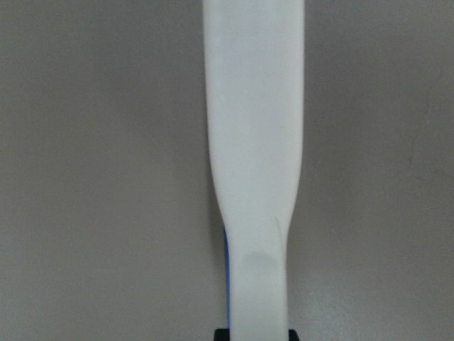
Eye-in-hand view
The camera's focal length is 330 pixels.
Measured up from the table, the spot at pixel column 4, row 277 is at 0 mm.
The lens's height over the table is 220 mm.
